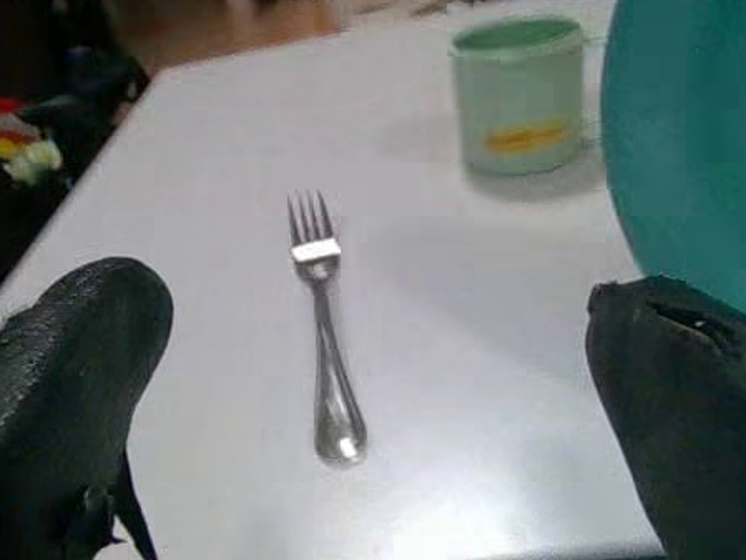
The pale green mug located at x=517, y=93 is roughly 8 centimeters across.
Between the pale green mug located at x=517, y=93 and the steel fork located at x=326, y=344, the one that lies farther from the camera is the pale green mug.
